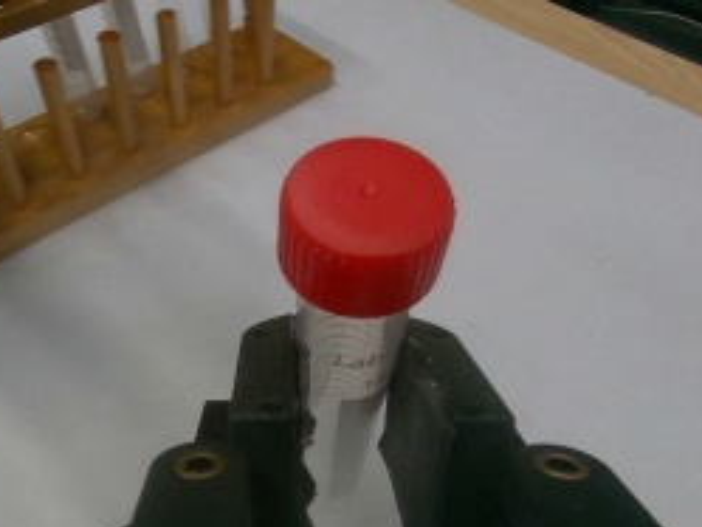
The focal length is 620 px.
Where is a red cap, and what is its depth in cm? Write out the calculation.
Position in the image: (365, 193)
Edges: (366, 139), (366, 317)
Size in the image = 317 - 139 = 178 px
True size: about 2.0 cm
Distance = focal length * true size / size in the image = 620 * 2.0 / 178 = 7.0 cm
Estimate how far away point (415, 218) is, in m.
0.062
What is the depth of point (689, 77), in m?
0.416
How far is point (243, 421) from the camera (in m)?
0.076
